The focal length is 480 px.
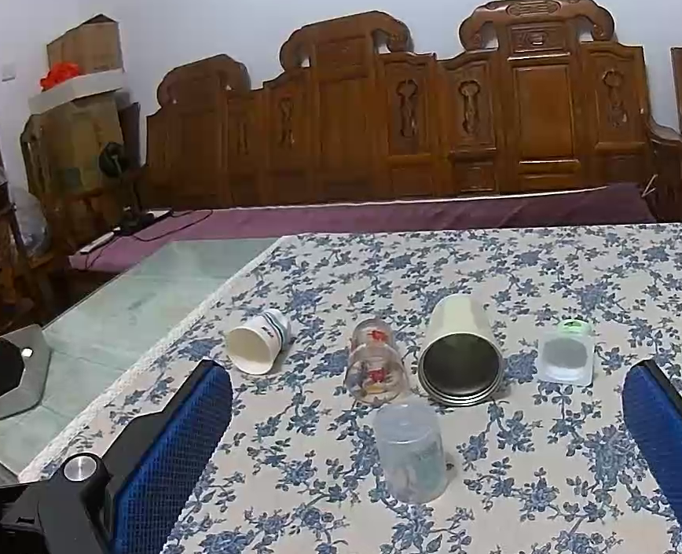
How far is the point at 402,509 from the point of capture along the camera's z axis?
0.396 m

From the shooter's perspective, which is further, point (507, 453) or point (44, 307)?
point (44, 307)

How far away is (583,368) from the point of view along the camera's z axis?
1.539 feet

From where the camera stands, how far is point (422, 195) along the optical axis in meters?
1.644

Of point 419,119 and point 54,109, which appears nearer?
point 419,119

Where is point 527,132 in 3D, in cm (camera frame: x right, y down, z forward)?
(59.8, -46.8, 143.6)

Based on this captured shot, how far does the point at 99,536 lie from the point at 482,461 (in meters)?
0.420

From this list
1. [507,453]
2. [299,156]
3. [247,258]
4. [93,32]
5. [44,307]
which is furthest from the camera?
[93,32]

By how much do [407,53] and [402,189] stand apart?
0.488m

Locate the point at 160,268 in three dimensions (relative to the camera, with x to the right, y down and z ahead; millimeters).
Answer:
(-439, -14, 1119)

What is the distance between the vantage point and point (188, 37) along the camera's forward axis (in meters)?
1.921

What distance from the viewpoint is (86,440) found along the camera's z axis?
553mm

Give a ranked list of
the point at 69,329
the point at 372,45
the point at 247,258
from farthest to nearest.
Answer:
the point at 372,45 > the point at 247,258 > the point at 69,329

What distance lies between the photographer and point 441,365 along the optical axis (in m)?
0.515

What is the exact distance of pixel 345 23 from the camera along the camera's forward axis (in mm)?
1601

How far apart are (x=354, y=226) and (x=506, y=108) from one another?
634 mm

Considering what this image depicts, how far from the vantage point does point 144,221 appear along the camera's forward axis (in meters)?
1.973

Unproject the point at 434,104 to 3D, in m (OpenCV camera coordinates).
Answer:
(0.309, -0.587, 1.551)

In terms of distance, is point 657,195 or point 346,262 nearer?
point 346,262

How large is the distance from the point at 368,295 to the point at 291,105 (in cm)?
123.6

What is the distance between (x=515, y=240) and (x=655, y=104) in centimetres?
95.4

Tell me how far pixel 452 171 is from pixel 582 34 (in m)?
0.655

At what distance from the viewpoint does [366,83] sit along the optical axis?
1.637 metres
